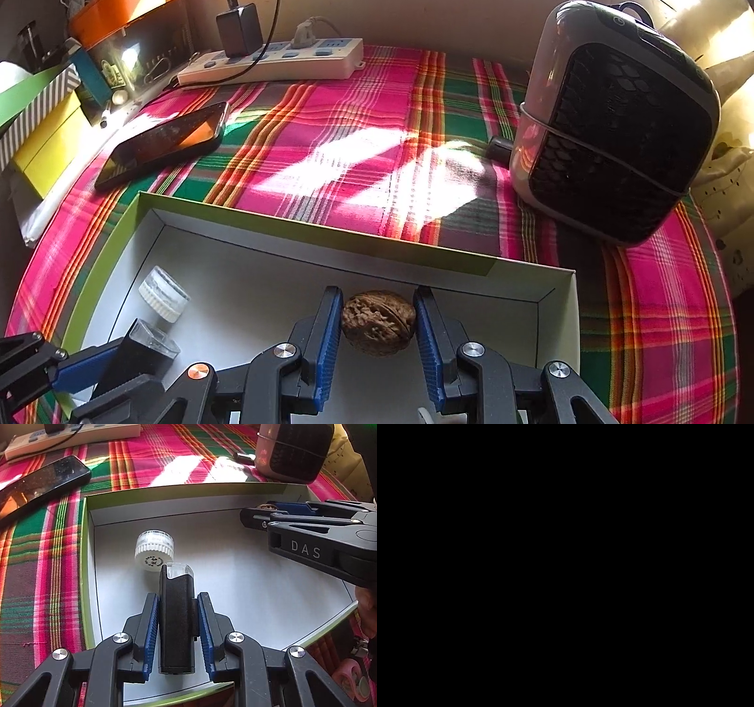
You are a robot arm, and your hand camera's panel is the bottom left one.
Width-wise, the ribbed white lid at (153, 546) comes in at 0.026 m.
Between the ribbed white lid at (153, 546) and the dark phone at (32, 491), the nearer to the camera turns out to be the ribbed white lid.
